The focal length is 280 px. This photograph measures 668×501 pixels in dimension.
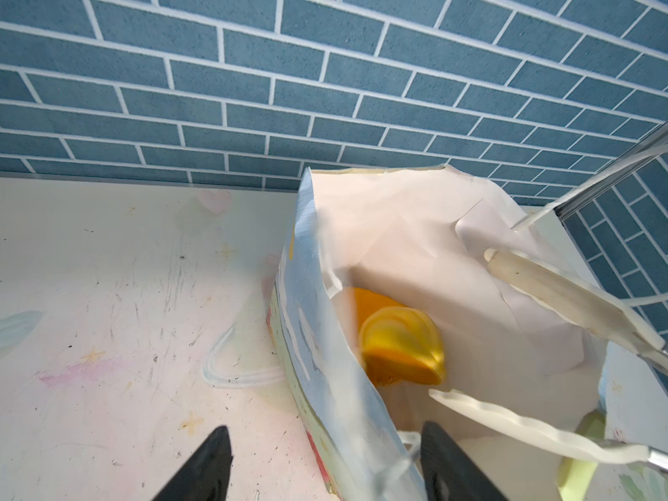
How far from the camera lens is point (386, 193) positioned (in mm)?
220

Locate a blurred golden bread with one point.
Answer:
(401, 347)

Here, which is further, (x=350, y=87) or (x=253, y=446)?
(x=350, y=87)

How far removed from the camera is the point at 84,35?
29.4 cm

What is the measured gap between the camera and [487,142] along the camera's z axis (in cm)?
53.5

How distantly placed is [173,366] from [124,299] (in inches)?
4.28

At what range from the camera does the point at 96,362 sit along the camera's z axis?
313 mm

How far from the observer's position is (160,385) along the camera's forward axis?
319 millimetres

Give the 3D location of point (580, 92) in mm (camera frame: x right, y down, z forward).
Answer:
(392, -234, 484)

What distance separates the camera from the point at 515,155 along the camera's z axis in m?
0.58

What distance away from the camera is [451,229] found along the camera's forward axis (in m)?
0.22

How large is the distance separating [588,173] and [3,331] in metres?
1.07

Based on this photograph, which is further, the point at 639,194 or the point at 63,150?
the point at 639,194

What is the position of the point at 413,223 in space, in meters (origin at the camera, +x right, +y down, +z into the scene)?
(0.064, -0.019, 0.234)

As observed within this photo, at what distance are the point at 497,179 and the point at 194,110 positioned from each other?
0.60m

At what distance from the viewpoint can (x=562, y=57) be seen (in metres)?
0.43

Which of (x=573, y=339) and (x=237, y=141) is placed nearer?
(x=573, y=339)

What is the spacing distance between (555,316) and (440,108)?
0.36 meters
